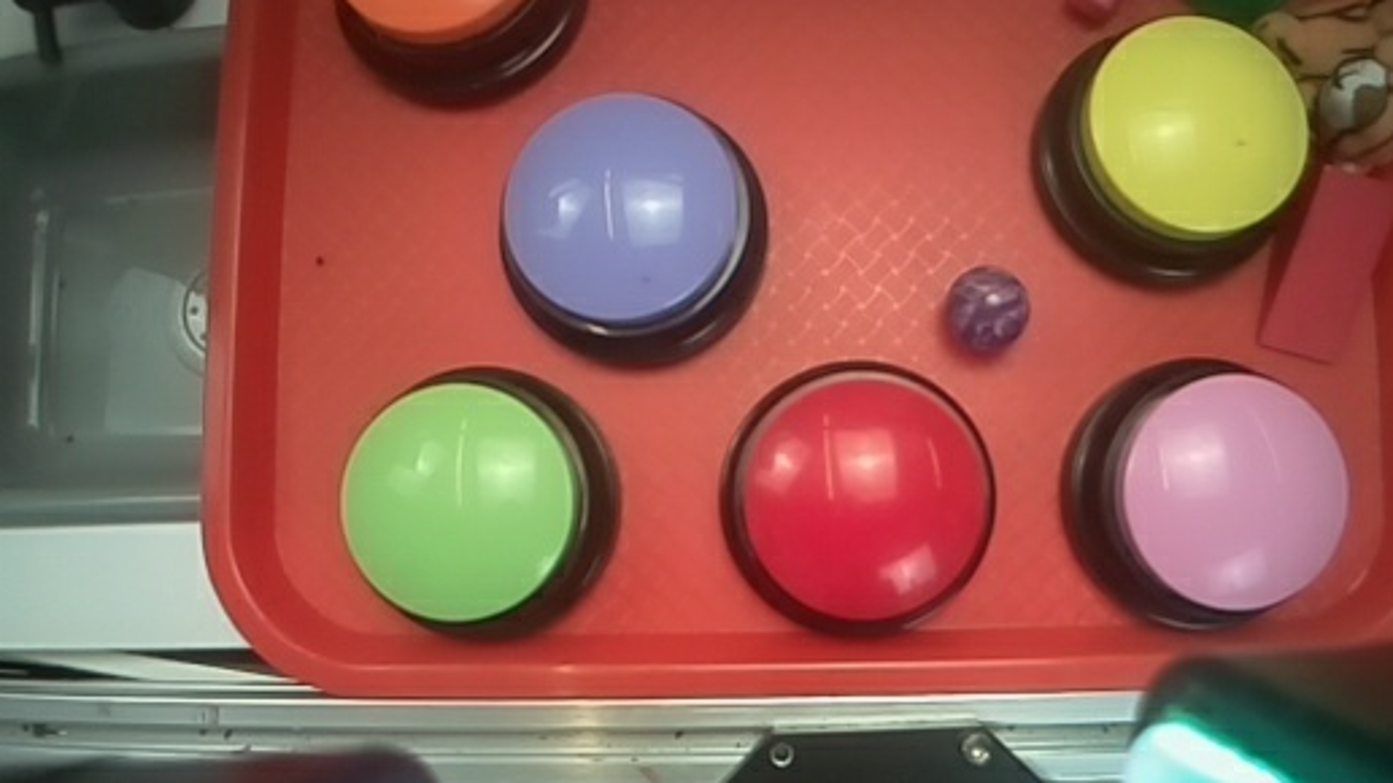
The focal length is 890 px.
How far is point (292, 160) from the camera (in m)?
0.30
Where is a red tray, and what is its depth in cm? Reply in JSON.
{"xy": [873, 12], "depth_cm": 30.1}
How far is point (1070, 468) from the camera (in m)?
0.29
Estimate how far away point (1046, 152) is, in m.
0.29
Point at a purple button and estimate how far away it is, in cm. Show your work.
Location: (630, 214)
Endpoints: (503, 217), (749, 217)
Span in pixels = 749 - 503 = 246 px
True span: about 7.4 cm
Distance from the camera = focal length * true span / span in pixels = 890 * 7.4 / 246 = 26.8 cm
